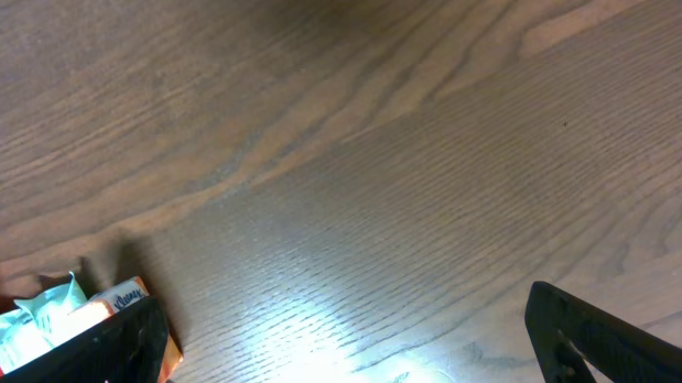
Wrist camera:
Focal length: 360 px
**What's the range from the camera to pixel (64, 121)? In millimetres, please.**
261 mm

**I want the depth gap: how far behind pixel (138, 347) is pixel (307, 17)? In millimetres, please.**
174 mm

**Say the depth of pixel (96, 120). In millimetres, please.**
261 mm

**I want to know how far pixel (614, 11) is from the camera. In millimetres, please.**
258 mm

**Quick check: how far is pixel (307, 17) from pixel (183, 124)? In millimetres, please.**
120 mm

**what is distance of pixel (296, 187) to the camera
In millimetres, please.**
266 mm

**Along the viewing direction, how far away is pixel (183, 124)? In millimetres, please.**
262 mm

